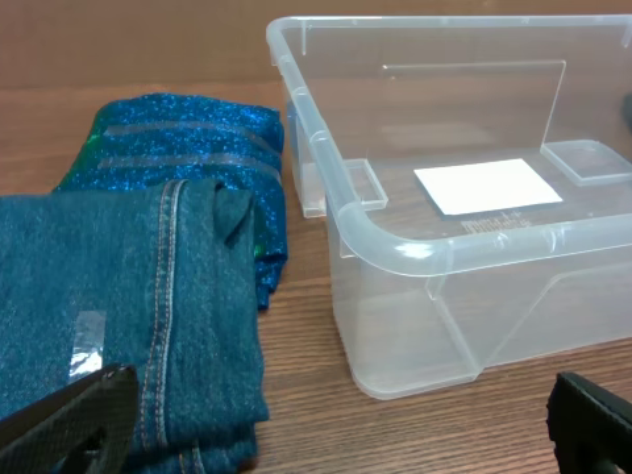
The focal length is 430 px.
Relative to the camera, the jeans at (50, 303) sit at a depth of 219 millimetres.
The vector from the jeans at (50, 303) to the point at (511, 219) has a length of 337 millimetres.
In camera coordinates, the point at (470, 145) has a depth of 444 millimetres.
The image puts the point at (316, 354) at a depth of 267 millimetres.
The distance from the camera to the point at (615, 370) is 258 millimetres.
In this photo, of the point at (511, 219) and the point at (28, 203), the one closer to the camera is the point at (28, 203).
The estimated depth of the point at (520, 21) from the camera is 381 millimetres.
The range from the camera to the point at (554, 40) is 396 millimetres.
